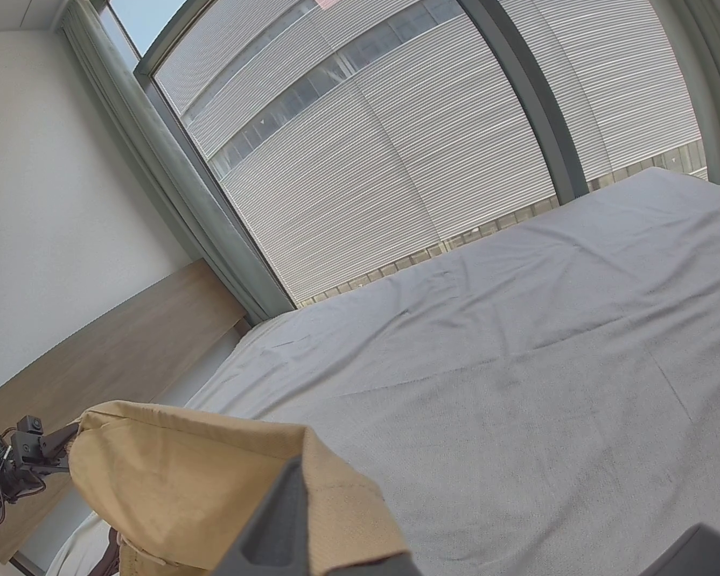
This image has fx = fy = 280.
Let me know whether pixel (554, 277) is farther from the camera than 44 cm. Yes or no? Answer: Yes.
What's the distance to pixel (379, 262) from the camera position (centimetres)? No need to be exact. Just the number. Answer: 127
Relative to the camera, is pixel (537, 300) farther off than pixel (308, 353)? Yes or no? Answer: No.
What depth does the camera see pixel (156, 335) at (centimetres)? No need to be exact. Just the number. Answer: 94
